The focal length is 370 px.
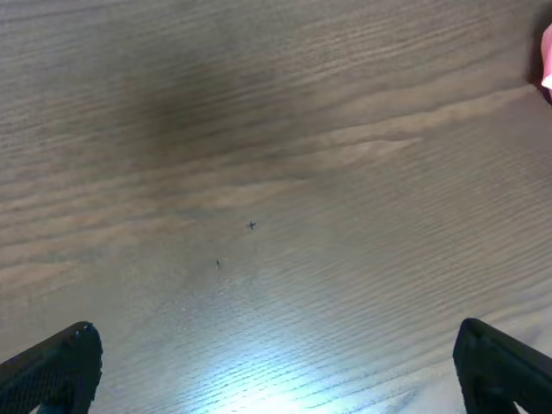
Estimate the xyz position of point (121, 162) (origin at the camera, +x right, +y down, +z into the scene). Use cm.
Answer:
(-11.8, -3.4, 28.3)

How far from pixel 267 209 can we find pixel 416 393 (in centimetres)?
18.0

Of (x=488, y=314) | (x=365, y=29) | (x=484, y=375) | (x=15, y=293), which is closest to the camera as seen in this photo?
(x=484, y=375)

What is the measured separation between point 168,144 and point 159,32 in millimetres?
95

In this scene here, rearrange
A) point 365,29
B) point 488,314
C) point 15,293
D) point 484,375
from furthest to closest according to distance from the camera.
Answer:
1. point 365,29
2. point 488,314
3. point 15,293
4. point 484,375

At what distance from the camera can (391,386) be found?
11.07 inches

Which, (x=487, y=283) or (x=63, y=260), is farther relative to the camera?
(x=487, y=283)

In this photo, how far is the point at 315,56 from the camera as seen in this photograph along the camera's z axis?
12.42 inches

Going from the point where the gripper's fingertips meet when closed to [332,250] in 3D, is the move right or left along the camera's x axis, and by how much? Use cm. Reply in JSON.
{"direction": "right", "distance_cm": 4.6}

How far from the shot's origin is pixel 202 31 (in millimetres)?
307

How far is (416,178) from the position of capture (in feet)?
1.015

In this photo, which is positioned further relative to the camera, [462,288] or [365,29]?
[365,29]

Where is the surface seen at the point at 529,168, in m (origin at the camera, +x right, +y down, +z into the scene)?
(0.220, -0.033, 0.324)

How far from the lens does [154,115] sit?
29.1 centimetres

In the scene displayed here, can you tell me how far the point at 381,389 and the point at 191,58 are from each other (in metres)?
0.298

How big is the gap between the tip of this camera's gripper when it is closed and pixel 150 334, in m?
0.201

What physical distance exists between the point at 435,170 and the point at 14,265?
1.088ft

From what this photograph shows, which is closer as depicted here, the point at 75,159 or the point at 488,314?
the point at 75,159

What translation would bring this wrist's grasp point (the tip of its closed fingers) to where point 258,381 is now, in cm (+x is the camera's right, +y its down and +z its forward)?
(-1.1, 9.3, 17.5)

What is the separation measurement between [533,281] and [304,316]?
0.194 metres

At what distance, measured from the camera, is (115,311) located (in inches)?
10.45

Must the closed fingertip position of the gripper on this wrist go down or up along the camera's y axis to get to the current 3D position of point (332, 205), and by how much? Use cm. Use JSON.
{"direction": "up", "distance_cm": 3.5}

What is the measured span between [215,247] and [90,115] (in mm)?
141

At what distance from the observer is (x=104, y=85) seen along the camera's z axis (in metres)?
0.290

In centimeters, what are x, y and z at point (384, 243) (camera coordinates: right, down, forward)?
(8.6, 2.9, 29.8)

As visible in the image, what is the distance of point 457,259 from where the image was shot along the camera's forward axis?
303 millimetres

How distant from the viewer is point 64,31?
293 mm
